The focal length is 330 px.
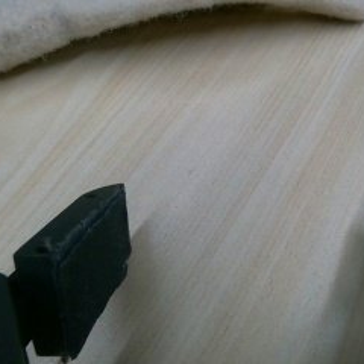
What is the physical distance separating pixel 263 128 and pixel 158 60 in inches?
2.22

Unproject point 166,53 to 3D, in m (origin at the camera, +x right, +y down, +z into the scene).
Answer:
(-0.006, -0.056, 0.146)

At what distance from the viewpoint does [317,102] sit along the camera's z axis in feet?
0.41

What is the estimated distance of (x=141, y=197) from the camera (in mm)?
114

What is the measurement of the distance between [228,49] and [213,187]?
68mm

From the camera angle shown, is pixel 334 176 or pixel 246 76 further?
pixel 246 76

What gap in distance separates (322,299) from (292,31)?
117mm

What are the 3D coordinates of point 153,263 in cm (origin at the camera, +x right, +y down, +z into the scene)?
(-0.8, 2.5, 10.3)

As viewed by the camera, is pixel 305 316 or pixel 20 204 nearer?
pixel 305 316

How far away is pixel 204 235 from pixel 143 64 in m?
0.08

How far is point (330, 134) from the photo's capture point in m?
0.12

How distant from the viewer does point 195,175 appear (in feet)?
0.38

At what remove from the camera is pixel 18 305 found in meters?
0.07

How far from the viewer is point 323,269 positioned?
9.5 cm

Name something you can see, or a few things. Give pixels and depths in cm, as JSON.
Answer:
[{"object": "cream glove", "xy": [64, 23], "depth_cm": 13.7}]

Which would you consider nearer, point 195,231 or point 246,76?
point 195,231

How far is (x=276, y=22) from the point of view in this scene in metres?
0.15

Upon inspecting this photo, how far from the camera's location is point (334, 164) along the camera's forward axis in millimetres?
110
